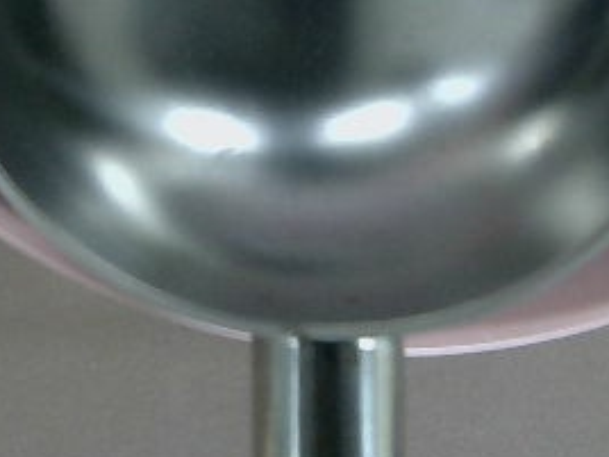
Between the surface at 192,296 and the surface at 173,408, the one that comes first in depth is the surface at 192,296.
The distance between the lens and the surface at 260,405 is 12 centimetres.
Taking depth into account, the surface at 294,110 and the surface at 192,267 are 3 centimetres apart.
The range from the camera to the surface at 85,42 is 13 centimetres.
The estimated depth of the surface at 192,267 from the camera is 12 centimetres.
